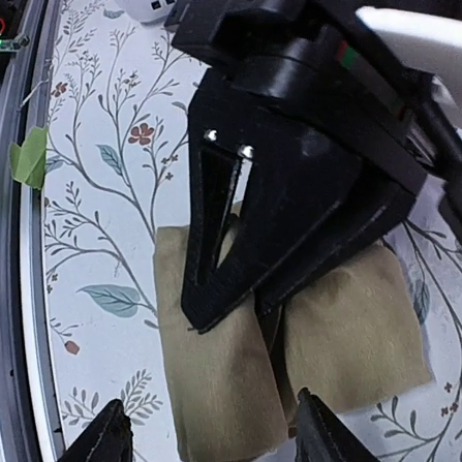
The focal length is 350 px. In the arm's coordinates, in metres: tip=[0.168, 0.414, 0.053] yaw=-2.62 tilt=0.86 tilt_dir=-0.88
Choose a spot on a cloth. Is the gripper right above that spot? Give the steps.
Cloth: pixel (235, 383)
Spot straight below the gripper: (218, 411)
Error right in the image: about 0.005 m
Error up in the image: about 0.010 m
Image right, in the arm's axes = (cos(yaw), sin(yaw)) = (cos(-2.62), sin(-2.62)) = (-0.867, -0.498)
Image up, in the arm's axes = (-sin(yaw), cos(yaw)) = (0.498, -0.867)
Move = error right * image right + error up * image up = 0.005 * (-0.867, -0.498) + 0.010 * (0.498, -0.867) = (0.001, -0.011) m
Target = tip + move = (0.168, 0.414) + (0.001, -0.011) = (0.169, 0.403) m
Length of the move = sqrt(0.001^2 + (-0.011)^2) = 0.011 m
Lined up (within 0.02 m)? 0.011 < 0.02, so yes
